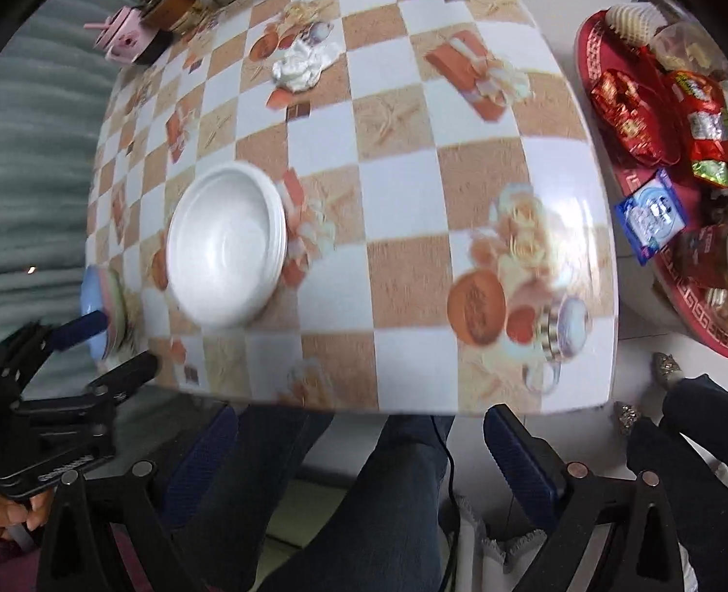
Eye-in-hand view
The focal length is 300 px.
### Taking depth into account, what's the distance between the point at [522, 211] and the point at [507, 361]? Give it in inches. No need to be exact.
4

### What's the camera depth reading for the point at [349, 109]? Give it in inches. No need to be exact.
9

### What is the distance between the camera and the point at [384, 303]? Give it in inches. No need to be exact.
9

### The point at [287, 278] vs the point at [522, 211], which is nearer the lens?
point at [522, 211]

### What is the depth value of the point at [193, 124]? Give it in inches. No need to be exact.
11

